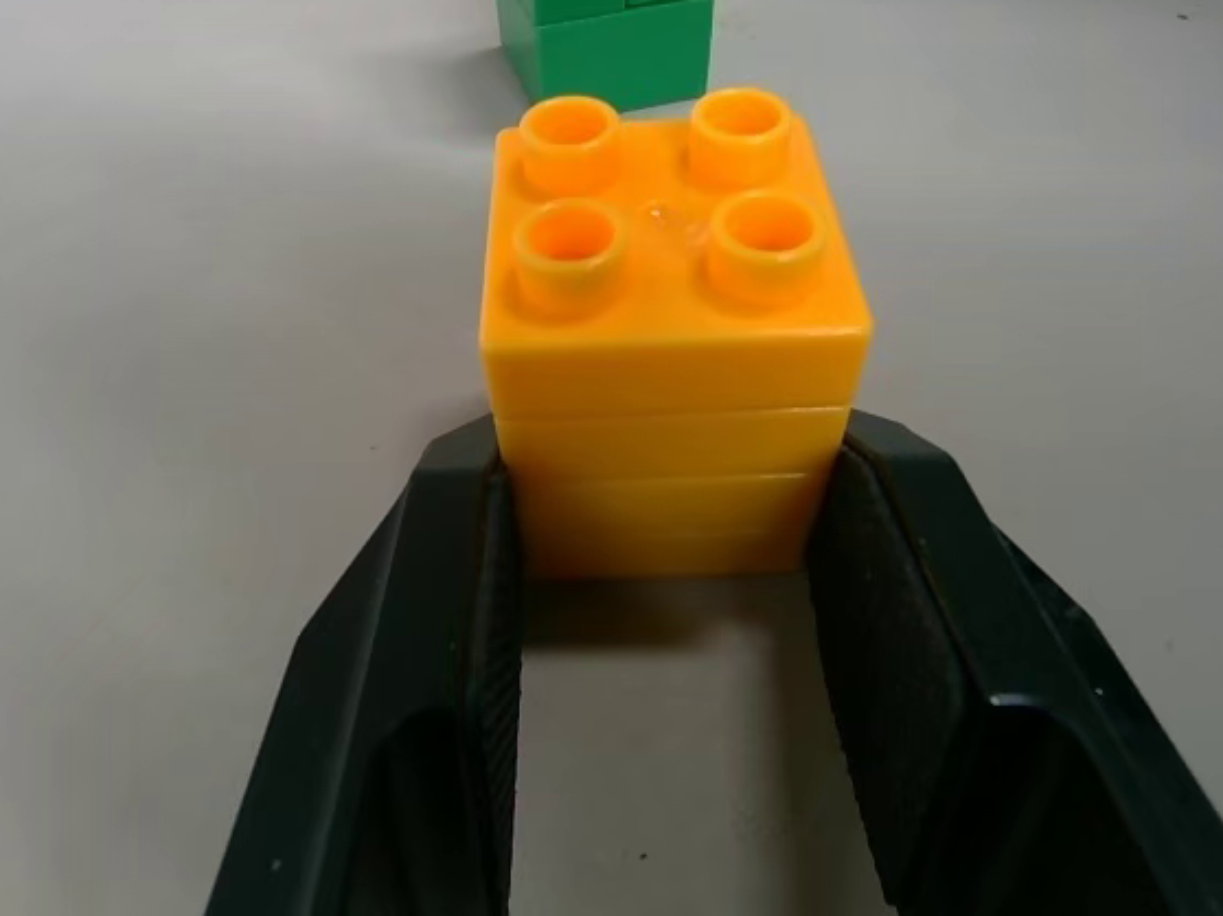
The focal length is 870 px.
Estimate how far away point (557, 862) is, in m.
0.07
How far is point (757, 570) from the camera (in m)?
0.09
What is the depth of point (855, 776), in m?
0.08
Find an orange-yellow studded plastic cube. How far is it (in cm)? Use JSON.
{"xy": [671, 329], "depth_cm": 7.3}
